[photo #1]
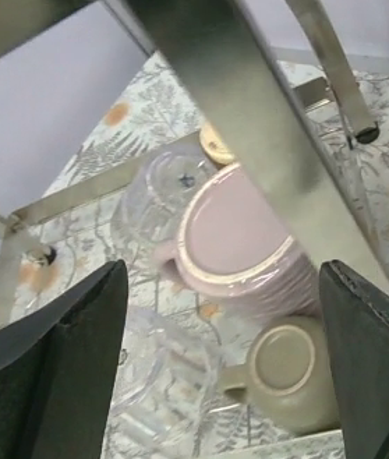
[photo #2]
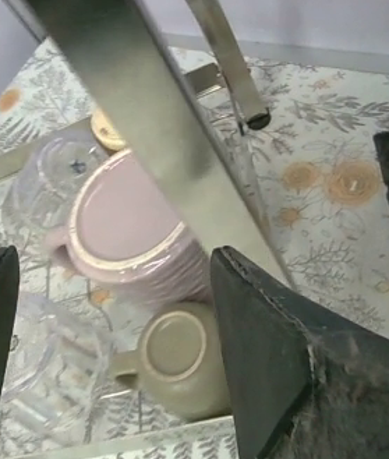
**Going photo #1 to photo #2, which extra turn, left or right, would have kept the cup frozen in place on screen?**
Left.

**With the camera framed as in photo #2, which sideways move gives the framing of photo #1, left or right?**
Left.

